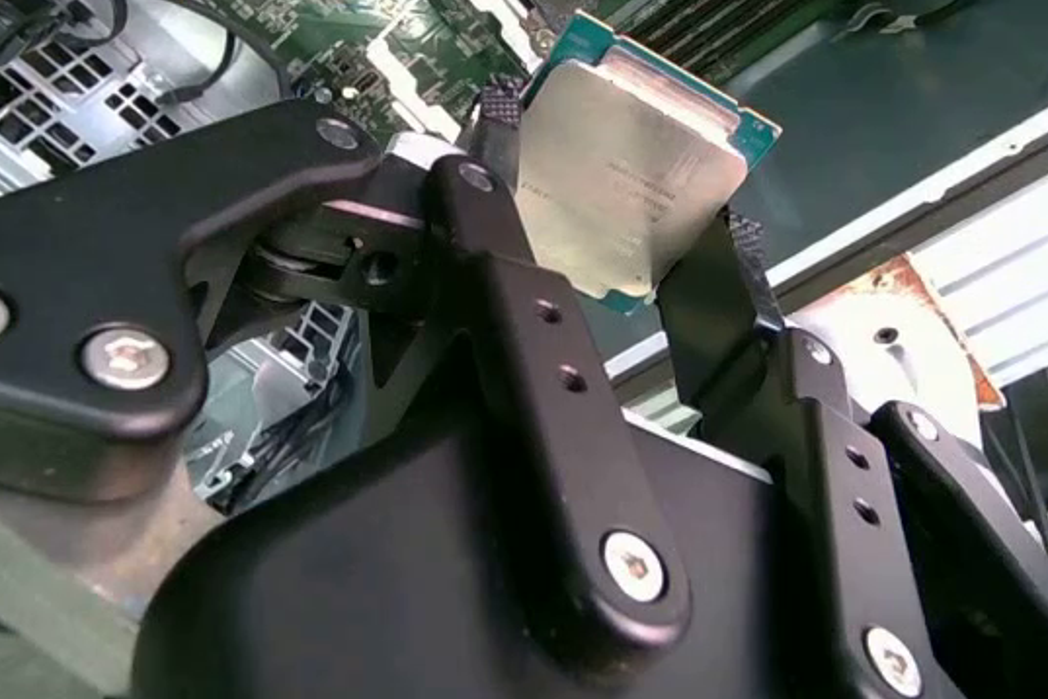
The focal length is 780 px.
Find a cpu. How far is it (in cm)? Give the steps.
Location: (639, 172)
Edges: (521, 111), (707, 226)
Apparent size = √((707 − 521)² + (226 − 111)²) = 219 px
Real size ≈ 4.0 cm
Depth = focal length × real size / apparent size = 780 × 4.0 / 219 = 14.2 cm
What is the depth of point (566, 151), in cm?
14.2
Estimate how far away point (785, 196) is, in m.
0.269
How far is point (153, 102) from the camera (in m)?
0.373
